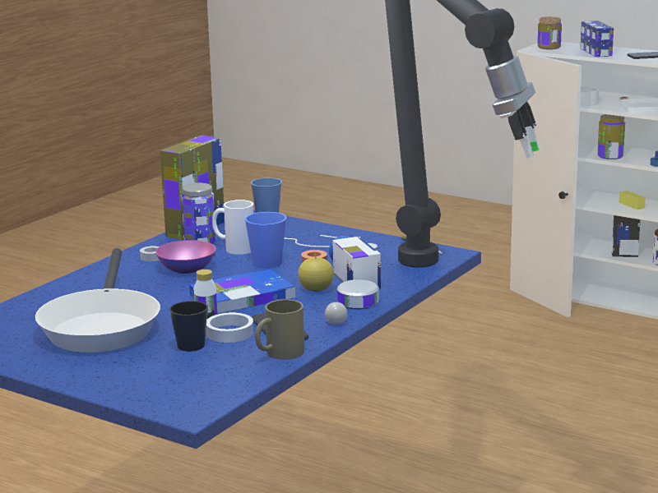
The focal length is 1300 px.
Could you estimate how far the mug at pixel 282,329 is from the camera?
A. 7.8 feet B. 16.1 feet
A
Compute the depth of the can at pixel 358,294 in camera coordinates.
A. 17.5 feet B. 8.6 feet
B
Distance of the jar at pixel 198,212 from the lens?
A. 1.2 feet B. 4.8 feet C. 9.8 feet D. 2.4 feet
C
